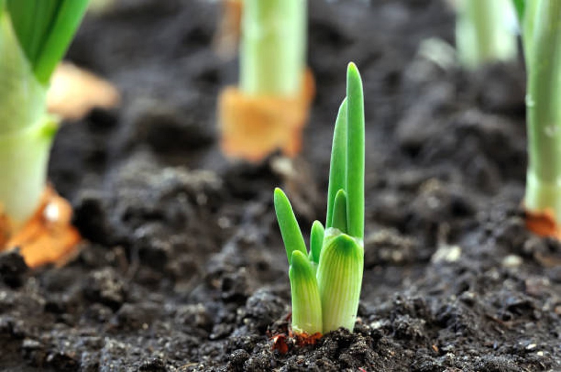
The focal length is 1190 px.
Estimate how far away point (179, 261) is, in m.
0.476
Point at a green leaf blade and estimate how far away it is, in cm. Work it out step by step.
Location: (354, 153)
Edge pixels: (351, 62), (358, 237)
Apparent size = sqrt((358 - 351)**2 + (237 - 62)**2) = 175 px
Real size ~ 5.4 cm
Depth = focal length * real size / apparent size = 1190 * 5.4 / 175 = 36.7 cm
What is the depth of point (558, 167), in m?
0.453
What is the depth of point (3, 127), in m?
0.458
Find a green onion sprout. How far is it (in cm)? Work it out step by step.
Location: (339, 235)
Edge pixels: (314, 332), (355, 67)
Apparent size = sqrt((355 - 314)**2 + (332 - 67)**2) = 268 px
Real size ~ 8.4 cm
Depth = focal length * real size / apparent size = 1190 * 8.4 / 268 = 37.3 cm
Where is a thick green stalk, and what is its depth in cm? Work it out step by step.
Location: (340, 279)
Edge pixels: (336, 328), (341, 232)
Apparent size = sqrt((341 - 336)**2 + (328 - 232)**2) = 96 px
Real size ~ 3.0 cm
Depth = focal length * real size / apparent size = 1190 * 3.0 / 96 = 37.2 cm
